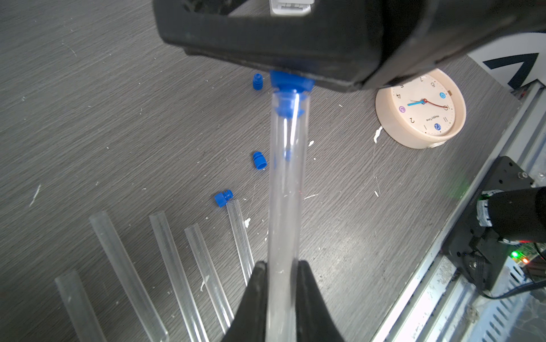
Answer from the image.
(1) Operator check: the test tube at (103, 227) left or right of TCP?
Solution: left
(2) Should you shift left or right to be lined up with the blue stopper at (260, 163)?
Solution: left
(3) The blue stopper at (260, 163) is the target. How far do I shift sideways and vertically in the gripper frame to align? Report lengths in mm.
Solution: 20 to the left, 24 down
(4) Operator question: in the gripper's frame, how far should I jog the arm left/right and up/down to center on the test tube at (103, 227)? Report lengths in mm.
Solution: 192 to the left, 65 down
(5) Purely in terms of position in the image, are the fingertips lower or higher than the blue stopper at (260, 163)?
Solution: lower
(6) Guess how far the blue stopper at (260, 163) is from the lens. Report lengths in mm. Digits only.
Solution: 254
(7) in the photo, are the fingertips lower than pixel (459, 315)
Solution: no
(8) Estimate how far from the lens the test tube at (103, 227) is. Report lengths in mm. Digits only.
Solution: 212
